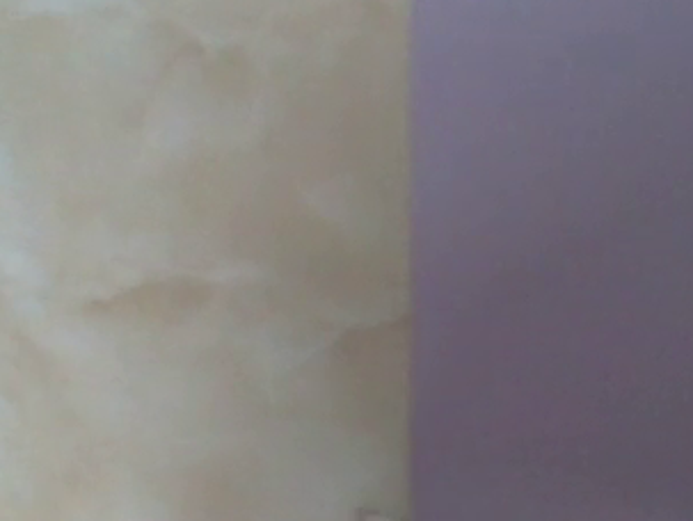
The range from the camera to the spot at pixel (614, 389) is 9.4 cm.
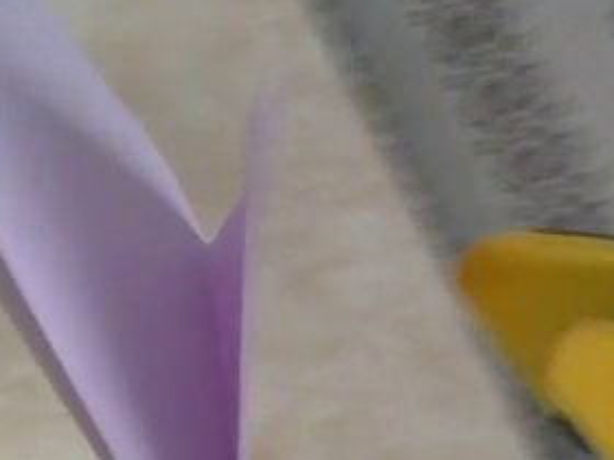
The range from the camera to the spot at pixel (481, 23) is 71.4 cm.
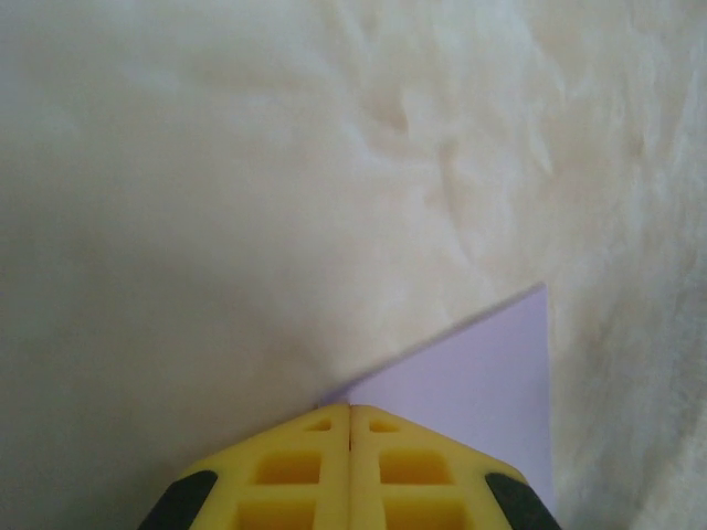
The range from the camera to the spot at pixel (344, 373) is 9.5 cm.
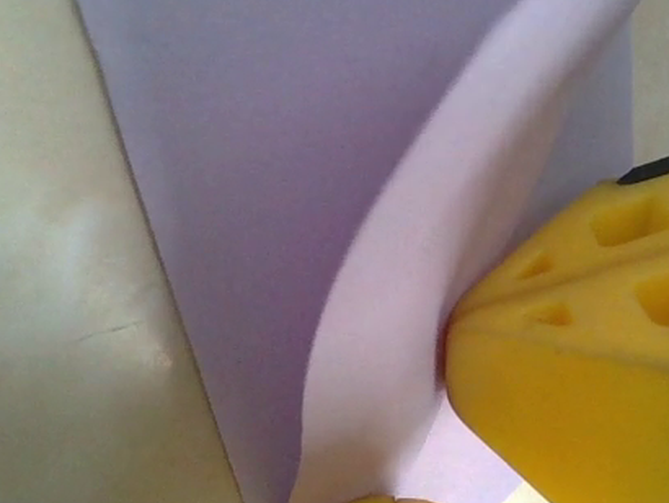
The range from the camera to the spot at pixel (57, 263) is 5.9 cm.
